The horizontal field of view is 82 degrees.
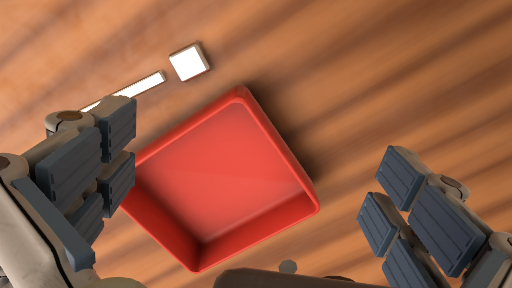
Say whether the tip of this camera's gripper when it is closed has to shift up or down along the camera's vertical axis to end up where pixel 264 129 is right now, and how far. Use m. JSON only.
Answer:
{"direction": "up", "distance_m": 0.023}

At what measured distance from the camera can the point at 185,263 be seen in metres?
0.315

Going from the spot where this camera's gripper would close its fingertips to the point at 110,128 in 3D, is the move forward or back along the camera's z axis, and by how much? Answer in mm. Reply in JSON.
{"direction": "back", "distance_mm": 39}

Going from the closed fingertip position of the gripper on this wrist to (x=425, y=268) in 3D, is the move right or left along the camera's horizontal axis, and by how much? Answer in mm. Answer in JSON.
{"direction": "right", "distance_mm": 65}

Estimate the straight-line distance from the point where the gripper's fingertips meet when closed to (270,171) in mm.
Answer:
163

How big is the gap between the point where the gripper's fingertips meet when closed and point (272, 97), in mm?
143

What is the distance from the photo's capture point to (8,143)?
0.299 m

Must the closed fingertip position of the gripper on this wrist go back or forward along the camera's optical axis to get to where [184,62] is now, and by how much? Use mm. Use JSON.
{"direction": "forward", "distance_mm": 109}

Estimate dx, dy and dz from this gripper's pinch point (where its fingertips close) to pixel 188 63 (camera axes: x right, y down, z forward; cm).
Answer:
(-6.0, -8.1, 10.9)

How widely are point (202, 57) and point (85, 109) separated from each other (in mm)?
124

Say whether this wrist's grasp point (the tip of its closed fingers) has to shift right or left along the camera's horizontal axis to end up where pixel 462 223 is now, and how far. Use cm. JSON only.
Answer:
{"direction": "right", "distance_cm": 6.6}

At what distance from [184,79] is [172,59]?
0.019 m

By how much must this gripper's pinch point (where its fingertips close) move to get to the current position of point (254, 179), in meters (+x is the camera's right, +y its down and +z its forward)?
(-0.003, 0.027, 0.165)

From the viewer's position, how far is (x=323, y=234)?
1.167 ft

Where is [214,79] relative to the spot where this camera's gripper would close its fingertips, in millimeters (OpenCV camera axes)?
(-39, -70, 124)

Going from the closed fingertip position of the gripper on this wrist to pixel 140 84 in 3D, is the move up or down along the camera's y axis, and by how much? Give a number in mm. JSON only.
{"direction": "up", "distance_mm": 65}

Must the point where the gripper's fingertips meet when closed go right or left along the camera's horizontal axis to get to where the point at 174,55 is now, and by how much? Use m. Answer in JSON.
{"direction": "left", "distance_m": 0.071}

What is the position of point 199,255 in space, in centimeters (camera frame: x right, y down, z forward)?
(-6.5, 12.8, 33.9)

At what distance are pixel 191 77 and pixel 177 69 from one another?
1.4cm

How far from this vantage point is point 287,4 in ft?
0.808
